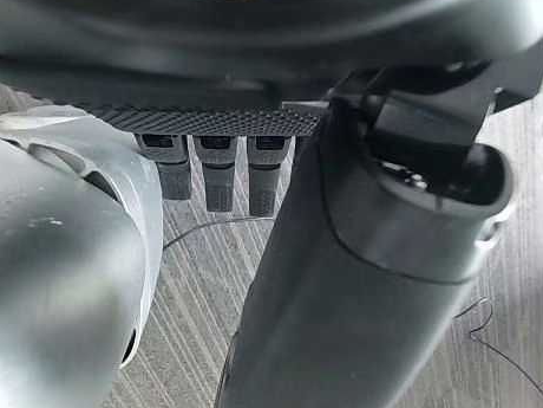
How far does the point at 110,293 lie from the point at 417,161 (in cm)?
13.4

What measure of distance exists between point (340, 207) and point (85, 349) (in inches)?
4.55

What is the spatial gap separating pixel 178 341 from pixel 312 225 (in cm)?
78.8

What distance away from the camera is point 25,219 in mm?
135

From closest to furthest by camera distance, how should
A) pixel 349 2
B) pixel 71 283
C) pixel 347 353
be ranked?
1. pixel 349 2
2. pixel 347 353
3. pixel 71 283

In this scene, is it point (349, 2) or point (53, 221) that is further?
point (53, 221)

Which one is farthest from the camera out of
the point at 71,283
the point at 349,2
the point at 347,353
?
the point at 71,283

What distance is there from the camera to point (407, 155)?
2.53 inches

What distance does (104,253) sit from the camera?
0.506ft

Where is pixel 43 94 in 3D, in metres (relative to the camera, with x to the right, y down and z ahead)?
(-0.041, -0.020, 0.063)

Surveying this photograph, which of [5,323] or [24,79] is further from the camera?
[5,323]

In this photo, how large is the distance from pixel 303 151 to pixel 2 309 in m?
0.102

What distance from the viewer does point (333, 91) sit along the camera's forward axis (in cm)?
6.2

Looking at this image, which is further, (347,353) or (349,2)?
(347,353)

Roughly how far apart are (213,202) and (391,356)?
113 mm

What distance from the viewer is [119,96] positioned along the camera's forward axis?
0.211 feet

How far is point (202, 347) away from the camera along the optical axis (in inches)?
31.59

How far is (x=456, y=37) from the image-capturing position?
4.9cm

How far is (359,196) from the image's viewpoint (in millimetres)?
63

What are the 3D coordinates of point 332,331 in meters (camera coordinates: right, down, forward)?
(0.012, 0.026, 0.076)

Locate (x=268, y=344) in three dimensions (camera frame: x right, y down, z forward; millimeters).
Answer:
(-1, 33, 87)

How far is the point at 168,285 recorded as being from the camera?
2.368 ft
